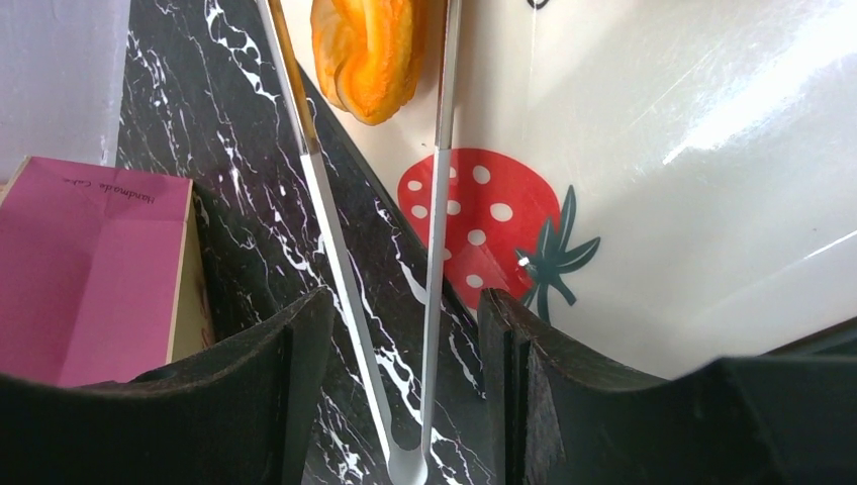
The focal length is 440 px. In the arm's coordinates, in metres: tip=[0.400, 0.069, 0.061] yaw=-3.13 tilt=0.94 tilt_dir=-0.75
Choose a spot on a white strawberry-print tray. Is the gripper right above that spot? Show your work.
White strawberry-print tray: at (653, 194)
Spot straight below the gripper: (473, 270)
Gap right in the image ≈ 0.061 m
Gap up in the image ≈ 0.037 m
Image right, in the arm's axes = (cos(yaw), sin(yaw)) = (cos(-3.13), sin(-3.13)) = (-1.000, -0.012)
Image up, in the arm's axes = (-sin(yaw), cos(yaw)) = (0.012, -1.000)
Move = gap right * image right + gap up * image up = 0.061 * (-1.000, -0.012) + 0.037 * (0.012, -1.000) = (-0.061, -0.038) m
New position = tip + move = (0.400, 0.069) + (-0.061, -0.038) = (0.339, 0.031) m
Length of the move = sqrt((-0.061)^2 + (-0.038)^2) = 0.072 m
Lined up (within 0.02 m)? 0.072 >= 0.02, so no
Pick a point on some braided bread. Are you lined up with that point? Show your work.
Braided bread: at (367, 30)
Spot straight below the gripper: (473, 270)
Gap right in the image ≈ -0.031 m
Gap up in the image ≈ 0.088 m
Image right, in the arm's axes = (cos(yaw), sin(yaw)) = (cos(-3.13), sin(-3.13)) = (-1.000, -0.012)
Image up, in the arm's axes = (-sin(yaw), cos(yaw)) = (0.012, -1.000)
Move = gap right * image right + gap up * image up = -0.031 * (-1.000, -0.012) + 0.088 * (0.012, -1.000) = (0.032, -0.088) m
New position = tip + move = (0.400, 0.069) + (0.032, -0.088) = (0.432, -0.019) m
Length of the move = sqrt(0.032^2 + (-0.088)^2) = 0.094 m
Lined up (within 0.02 m)? 0.094 >= 0.02, so no
